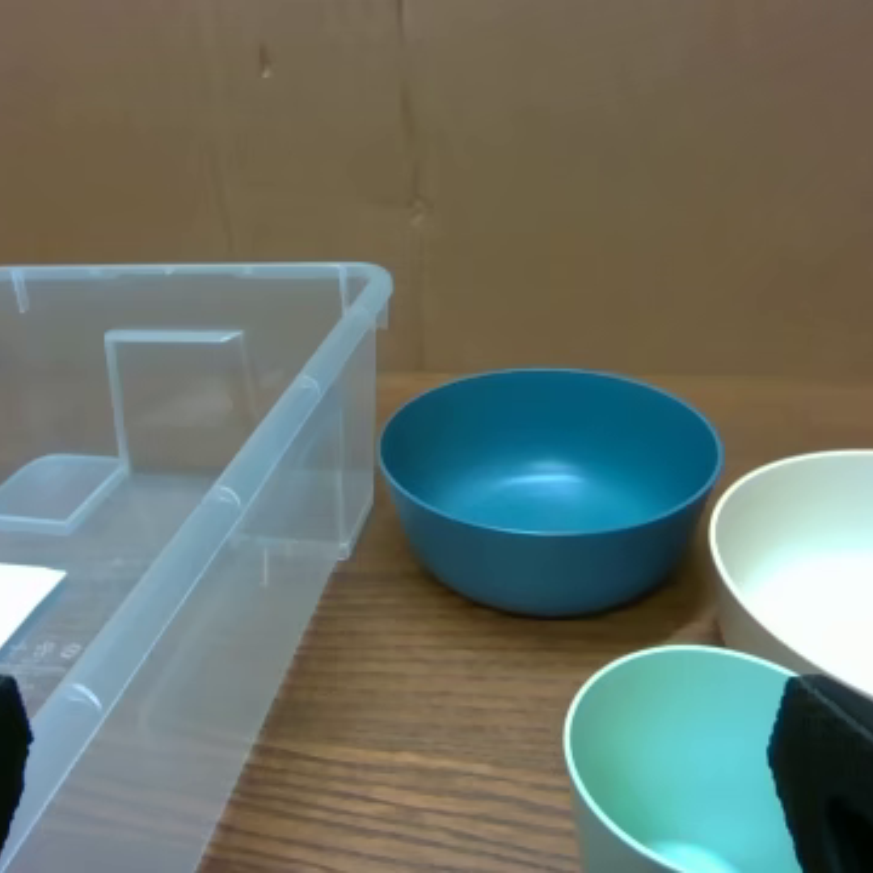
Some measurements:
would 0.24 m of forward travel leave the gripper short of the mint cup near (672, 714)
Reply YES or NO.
NO
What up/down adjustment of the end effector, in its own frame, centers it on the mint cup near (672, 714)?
down 0.111 m
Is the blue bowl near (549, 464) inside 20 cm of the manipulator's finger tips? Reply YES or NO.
NO
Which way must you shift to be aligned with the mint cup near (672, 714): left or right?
right
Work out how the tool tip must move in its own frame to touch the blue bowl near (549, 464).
right 0.093 m, then down 0.140 m, then forward 0.348 m
